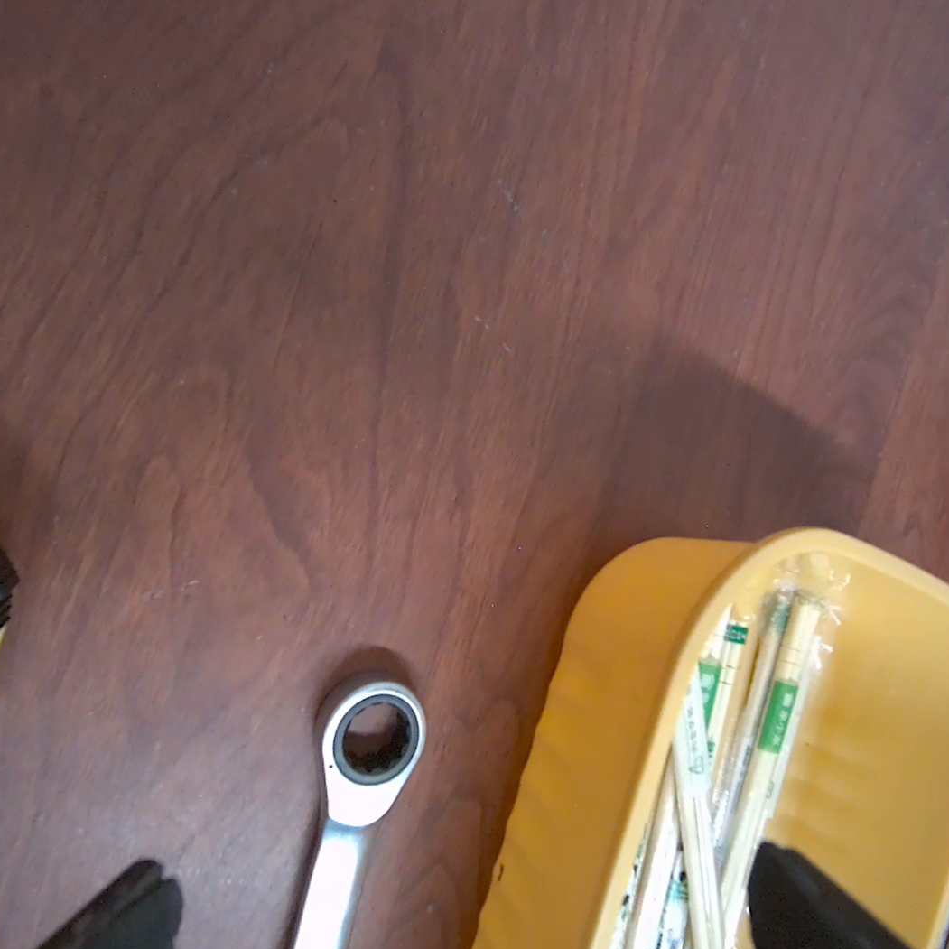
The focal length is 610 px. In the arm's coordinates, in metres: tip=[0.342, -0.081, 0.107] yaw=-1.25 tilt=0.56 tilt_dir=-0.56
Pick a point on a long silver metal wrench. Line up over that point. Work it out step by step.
Long silver metal wrench: pixel (372, 732)
Going straight down, the gripper lands at: (336, 666)
Gap right in the picture ≈ 0.010 m
Gap up in the picture ≈ -0.020 m
Picture right, in the arm's axes = (cos(yaw), sin(yaw)) = (cos(-1.25), sin(-1.25)) = (0.315, -0.949)
Picture up, in the arm's axes = (-sin(yaw), cos(yaw)) = (0.949, 0.315)
Move = gap right · picture right + gap up · picture up = 0.010 · (0.315, -0.949) + (-0.020) · (0.949, 0.315) = (-0.016, -0.016) m
Goal = tip + move = (0.342, -0.081) + (-0.016, -0.016) = (0.326, -0.097) m
Length of the move = √((-0.016)² + (-0.016)²) = 0.023 m
Lined up already (within 0.02 m)? 0.023 ≥ 0.02, so no
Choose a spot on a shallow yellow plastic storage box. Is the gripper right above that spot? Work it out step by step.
Shallow yellow plastic storage box: pixel (890, 767)
Going straight down, the gripper lands at: (336, 666)
Gap right in the picture ≈ 0.207 m
Gap up in the picture ≈ -0.059 m
Picture right, in the arm's axes = (cos(yaw), sin(yaw)) = (cos(-1.25), sin(-1.25)) = (0.315, -0.949)
Picture up, in the arm's axes = (-sin(yaw), cos(yaw)) = (0.949, 0.315)
Move = gap right · picture right + gap up · picture up = 0.207 · (0.315, -0.949) + (-0.059) · (0.949, 0.315) = (0.009, -0.215) m
Goal = tip + move = (0.342, -0.081) + (0.009, -0.215) = (0.351, -0.296) m
Length of the move = √(0.009² + (-0.215)²) = 0.215 m
Lined up (within 0.02 m)? 0.215 ≥ 0.02, so no
